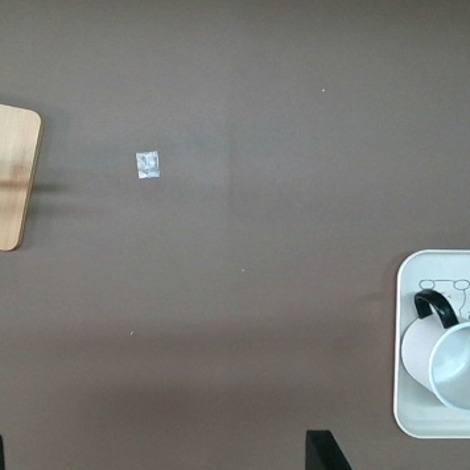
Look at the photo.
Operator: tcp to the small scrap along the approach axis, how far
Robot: about 16.9 in
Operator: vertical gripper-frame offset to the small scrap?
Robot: up: 4.9 in
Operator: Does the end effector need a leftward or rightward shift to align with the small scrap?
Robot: left
